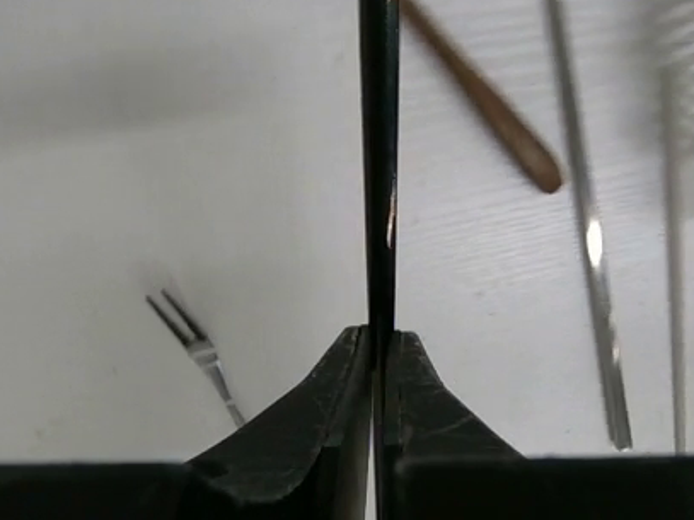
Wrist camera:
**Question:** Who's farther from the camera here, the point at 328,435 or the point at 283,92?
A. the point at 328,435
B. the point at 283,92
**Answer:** B

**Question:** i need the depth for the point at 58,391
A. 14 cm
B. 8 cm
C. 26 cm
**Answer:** C

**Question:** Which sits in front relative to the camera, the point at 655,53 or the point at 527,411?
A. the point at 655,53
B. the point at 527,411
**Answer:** A

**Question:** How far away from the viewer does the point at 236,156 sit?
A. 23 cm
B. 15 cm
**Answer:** A

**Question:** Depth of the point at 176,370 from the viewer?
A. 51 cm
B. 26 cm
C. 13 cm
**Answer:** B

